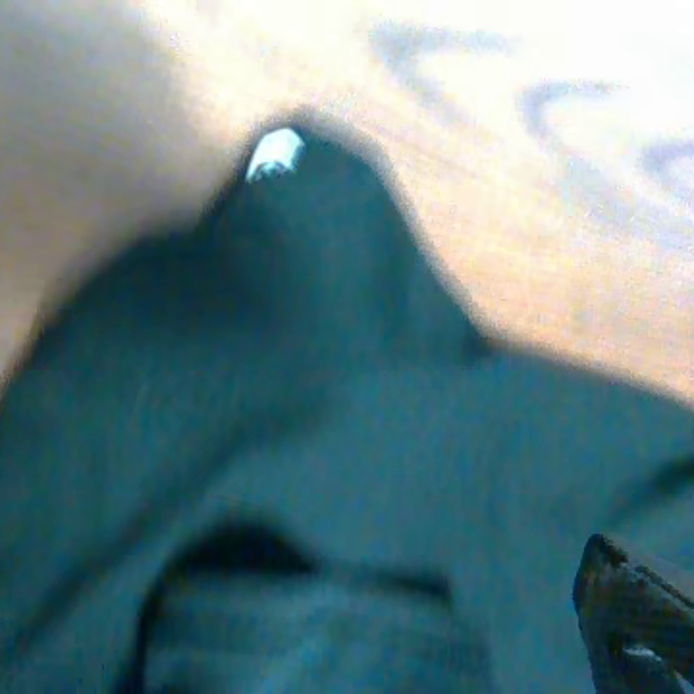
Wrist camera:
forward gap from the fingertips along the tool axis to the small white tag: 7 inches
